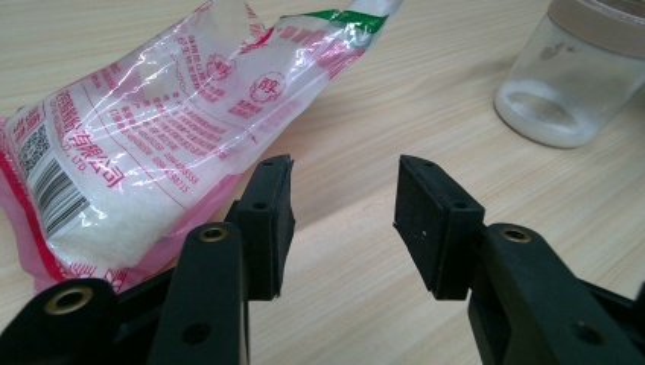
I want the one farther from the camera, the bag @ 145,143 or the surface at 616,318.
Answer:
The bag @ 145,143.
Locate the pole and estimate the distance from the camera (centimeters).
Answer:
Pole not found.
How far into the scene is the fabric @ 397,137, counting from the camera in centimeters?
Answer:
No fabric in this image.
